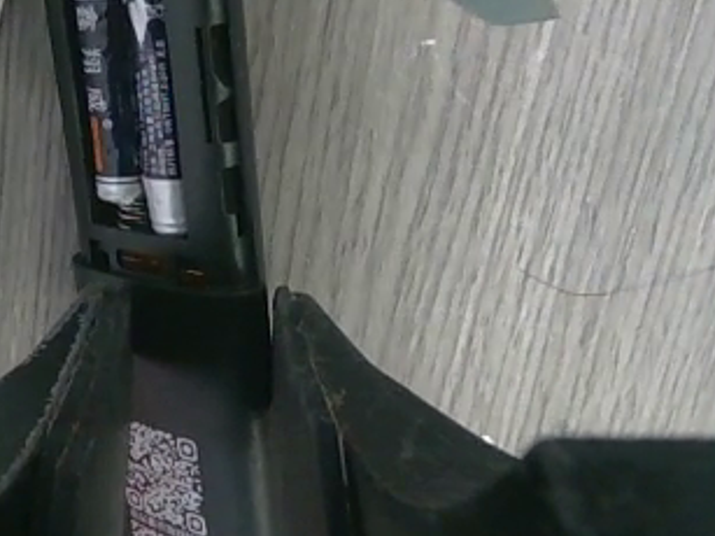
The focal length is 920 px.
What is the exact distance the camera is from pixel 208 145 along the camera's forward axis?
131 mm

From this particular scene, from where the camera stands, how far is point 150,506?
0.159m

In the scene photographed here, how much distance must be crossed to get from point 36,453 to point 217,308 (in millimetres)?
62

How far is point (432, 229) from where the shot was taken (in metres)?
0.165

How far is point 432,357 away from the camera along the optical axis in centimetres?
17.4

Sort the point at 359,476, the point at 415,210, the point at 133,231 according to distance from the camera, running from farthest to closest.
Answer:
the point at 415,210, the point at 133,231, the point at 359,476

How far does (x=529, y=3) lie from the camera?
15.2cm

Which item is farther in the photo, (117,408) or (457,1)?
(457,1)

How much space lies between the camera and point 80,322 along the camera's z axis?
0.393 ft

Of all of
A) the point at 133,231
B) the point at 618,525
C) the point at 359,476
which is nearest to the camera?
the point at 618,525

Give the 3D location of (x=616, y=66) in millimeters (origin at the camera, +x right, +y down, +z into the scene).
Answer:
(42, -34, 157)

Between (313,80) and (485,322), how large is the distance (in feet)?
0.178

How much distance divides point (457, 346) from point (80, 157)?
76mm

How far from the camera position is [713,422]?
18.2cm

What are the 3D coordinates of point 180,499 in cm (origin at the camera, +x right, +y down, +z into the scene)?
(-3.0, 3.9, 15.6)

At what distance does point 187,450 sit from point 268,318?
0.027 meters

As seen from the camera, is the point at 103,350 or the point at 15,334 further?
the point at 15,334

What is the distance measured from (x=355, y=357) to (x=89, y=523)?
3.7 cm

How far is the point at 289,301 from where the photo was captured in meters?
0.135

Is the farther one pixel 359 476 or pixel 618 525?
pixel 359 476

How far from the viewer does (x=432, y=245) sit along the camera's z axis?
0.166m

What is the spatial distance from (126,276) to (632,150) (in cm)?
8.8

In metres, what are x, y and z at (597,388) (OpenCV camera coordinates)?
(0.043, 0.022, 0.178)
